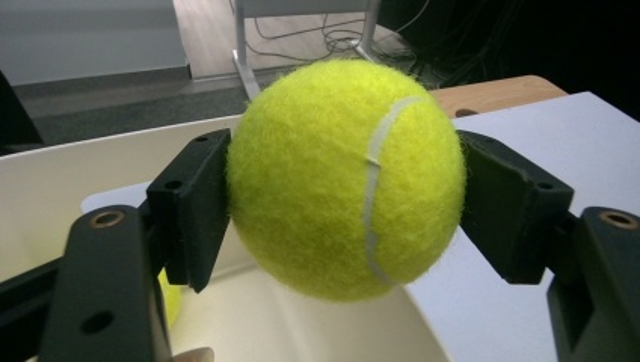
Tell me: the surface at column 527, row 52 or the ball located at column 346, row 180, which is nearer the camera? the ball located at column 346, row 180
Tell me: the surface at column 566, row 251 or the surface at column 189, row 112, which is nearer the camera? the surface at column 566, row 251
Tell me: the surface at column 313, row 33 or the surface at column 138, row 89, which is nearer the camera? the surface at column 138, row 89
